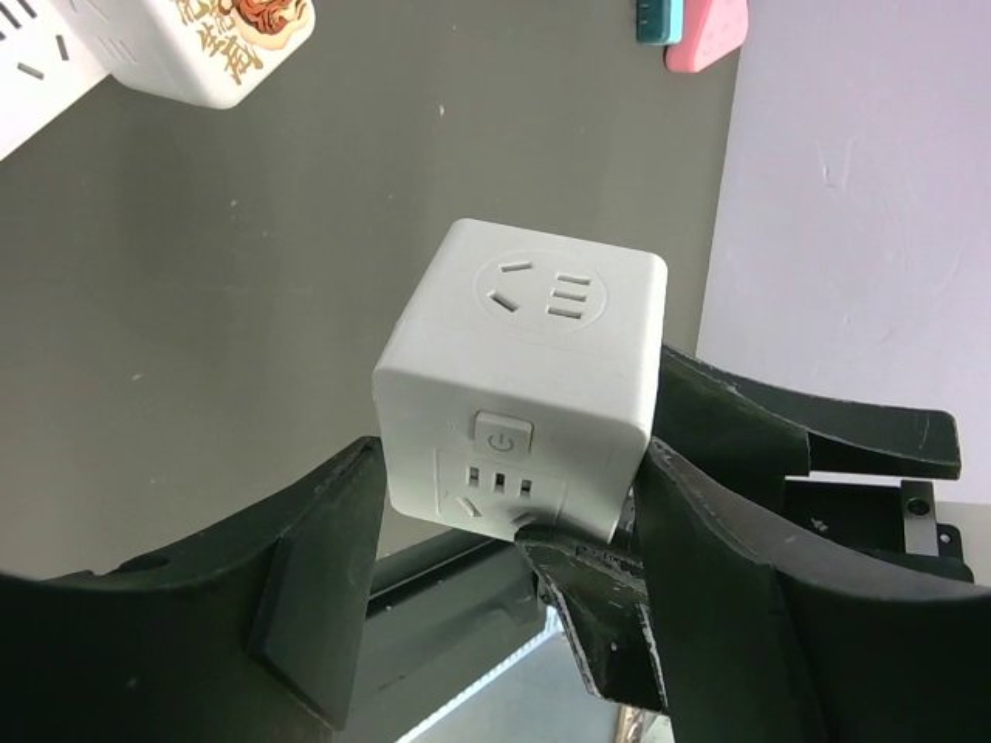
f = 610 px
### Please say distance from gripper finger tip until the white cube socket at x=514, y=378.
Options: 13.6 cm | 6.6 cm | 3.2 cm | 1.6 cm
3.2 cm

